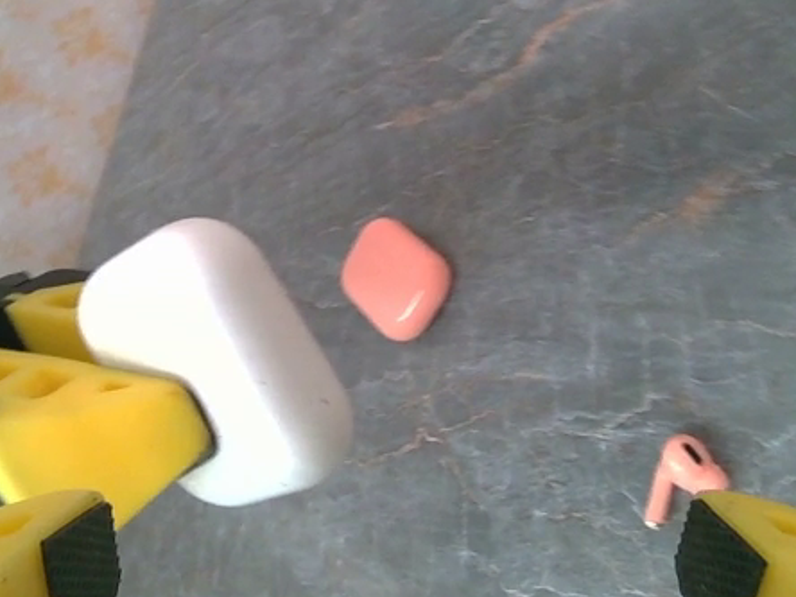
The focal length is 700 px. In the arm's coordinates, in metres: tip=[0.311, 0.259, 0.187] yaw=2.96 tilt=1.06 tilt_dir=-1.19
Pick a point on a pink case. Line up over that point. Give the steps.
Pink case: at (397, 278)
Going straight down, the gripper lands at: (790, 526)
Gap right in the image ~ -0.137 m
Gap up in the image ~ 0.107 m
Image right, in the arm's axes = (cos(yaw), sin(yaw)) = (cos(2.96), sin(2.96)) = (-0.984, 0.181)
Image up, in the arm's axes = (-sin(yaw), cos(yaw)) = (-0.181, -0.984)
Move = gap right * image right + gap up * image up = -0.137 * (-0.984, 0.181) + 0.107 * (-0.181, -0.984) = (0.115, -0.130) m
Goal = tip + move = (0.311, 0.259) + (0.115, -0.130) = (0.426, 0.129) m
Distance to move = sqrt(0.115**2 + (-0.130)**2) = 0.174 m
Already lined up (within 0.02 m)? 0.174 >= 0.02, so no
